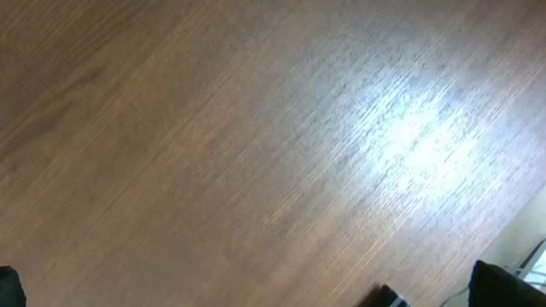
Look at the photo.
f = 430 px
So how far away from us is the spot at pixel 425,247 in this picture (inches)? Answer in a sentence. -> It's about 17.0 in away.
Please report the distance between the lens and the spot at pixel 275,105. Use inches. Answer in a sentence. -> It's about 14.1 in away.
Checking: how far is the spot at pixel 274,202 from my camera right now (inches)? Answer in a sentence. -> That's 14.9 in.
